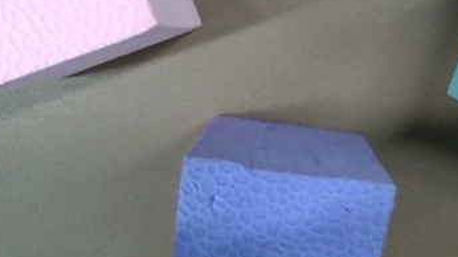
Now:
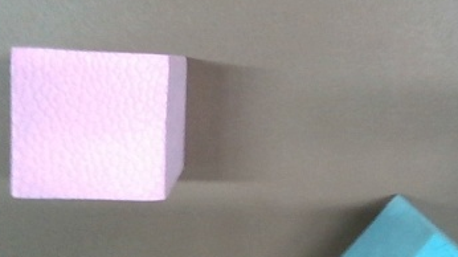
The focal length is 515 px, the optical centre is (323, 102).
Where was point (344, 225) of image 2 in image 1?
[446, 22]
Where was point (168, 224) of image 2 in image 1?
[215, 104]
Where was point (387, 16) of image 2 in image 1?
out of view
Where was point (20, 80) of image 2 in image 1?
out of view
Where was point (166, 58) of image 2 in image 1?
out of view
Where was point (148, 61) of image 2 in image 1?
out of view
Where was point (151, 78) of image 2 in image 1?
out of view
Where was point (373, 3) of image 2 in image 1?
out of view
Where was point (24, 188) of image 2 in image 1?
out of view
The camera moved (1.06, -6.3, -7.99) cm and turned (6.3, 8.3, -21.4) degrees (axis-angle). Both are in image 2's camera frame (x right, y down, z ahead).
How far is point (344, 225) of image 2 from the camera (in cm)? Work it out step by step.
In image 1: (446, 22)
Lens distortion: small
Without the rotation = (446, 22) rotated by (-6.3, -8.3, 21.4) degrees = (380, 114)
Disparity in y = 114 - 225 = -111 px
Pixels from centre = 114 - 102 = 12 px
Depth = (focal length * move down - pixels from centre * move ahead) / disparity = (515 * (-6.3) - 12 * (-7.99)) / (-111) = (-3244.5 - (-95.88)) / (-111) = -3148.62 / (-111) = 28.4 cm
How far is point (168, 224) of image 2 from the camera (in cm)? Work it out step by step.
In image 1: (215, 104)
Lens distortion: small
Without the rotation = (215, 104) rotated by (-6.3, -8.3, 21.4) degrees = (132, 105)
Disparity in y = 105 - 224 = -119 px
Pixels from centre = 105 - 102 = 3 px
Depth = (focal length * move down - pixels from centre * move ahead) / disparity = (515 * (-6.3) - 3 * (-7.99)) / (-119) = (-3244.5 - (-23.97)) / (-119) = -3220.53 / (-119) = 27.1 cm
